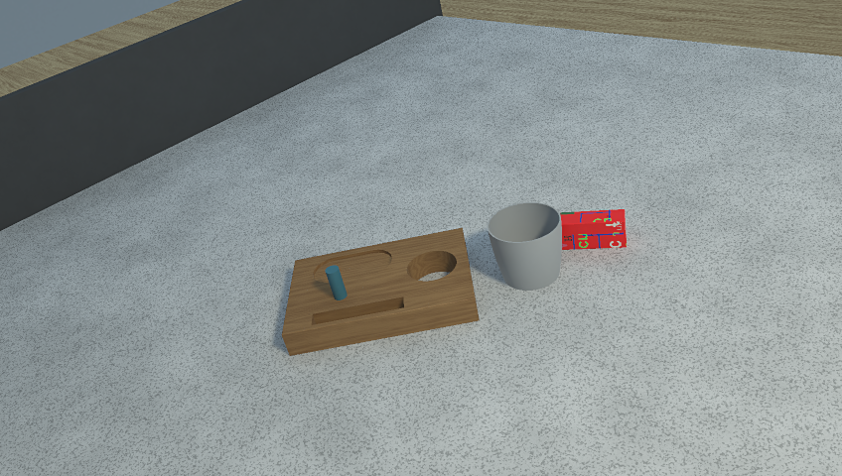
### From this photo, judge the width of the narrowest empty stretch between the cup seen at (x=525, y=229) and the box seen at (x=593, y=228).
about 11 mm

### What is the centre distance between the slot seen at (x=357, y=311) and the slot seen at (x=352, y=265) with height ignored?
about 67 mm

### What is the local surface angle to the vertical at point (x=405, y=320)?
about 0°

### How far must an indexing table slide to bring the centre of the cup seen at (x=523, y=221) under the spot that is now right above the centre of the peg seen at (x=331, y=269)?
about 161 mm

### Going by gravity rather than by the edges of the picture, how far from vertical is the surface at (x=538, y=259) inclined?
about 6°

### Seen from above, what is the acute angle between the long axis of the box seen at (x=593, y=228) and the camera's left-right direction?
about 13°

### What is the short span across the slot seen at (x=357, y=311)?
about 14 mm

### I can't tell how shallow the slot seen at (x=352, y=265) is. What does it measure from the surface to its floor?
about 3 mm

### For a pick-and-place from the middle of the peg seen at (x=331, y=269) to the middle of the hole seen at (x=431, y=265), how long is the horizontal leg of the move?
about 81 mm

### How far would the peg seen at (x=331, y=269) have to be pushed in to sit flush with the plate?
about 28 mm

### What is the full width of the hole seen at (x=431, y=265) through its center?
about 43 mm

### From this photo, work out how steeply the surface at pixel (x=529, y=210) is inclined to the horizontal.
about 88°

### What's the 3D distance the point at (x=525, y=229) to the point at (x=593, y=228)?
about 57 mm

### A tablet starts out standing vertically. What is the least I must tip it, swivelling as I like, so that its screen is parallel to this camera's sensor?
about 32°

